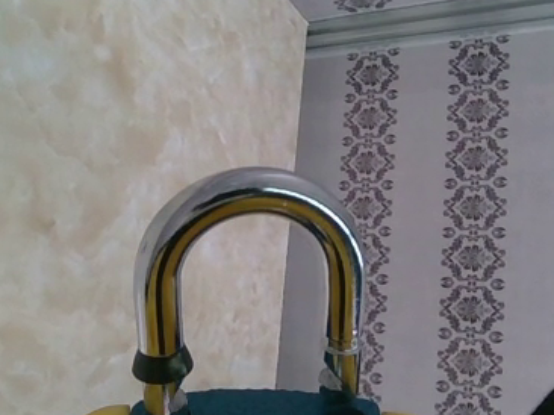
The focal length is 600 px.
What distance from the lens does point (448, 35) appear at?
0.77m

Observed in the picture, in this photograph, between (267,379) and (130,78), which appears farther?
(267,379)

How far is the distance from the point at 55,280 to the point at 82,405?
89 mm

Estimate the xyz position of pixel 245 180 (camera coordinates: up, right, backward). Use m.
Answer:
(0.003, -0.004, -0.076)

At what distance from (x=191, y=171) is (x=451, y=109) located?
0.38 meters

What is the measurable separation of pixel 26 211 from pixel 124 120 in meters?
0.12

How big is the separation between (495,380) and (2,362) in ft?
1.73

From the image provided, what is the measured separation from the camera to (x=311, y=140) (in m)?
0.82

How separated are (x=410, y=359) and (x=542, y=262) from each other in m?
0.18

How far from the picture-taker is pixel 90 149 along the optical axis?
15.90 inches

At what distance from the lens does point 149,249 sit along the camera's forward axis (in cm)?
7.6

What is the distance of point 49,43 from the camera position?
0.37 meters

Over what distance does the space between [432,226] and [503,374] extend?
7.35 inches

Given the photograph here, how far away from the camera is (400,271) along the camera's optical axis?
72.9 centimetres

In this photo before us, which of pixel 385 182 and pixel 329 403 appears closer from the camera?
pixel 329 403

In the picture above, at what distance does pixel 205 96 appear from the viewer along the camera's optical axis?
54.4 cm

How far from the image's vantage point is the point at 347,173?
0.79m

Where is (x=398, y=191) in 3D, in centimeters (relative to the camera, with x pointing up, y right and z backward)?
(1.9, 15.2, -75.4)

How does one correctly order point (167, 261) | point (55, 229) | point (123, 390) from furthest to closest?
point (123, 390) > point (55, 229) > point (167, 261)

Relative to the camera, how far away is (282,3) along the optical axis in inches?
27.85

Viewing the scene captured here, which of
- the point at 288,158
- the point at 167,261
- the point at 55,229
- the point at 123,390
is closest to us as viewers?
the point at 167,261

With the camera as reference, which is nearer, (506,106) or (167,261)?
(167,261)

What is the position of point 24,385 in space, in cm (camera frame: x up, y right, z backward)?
(-10.7, -15.2, -34.7)
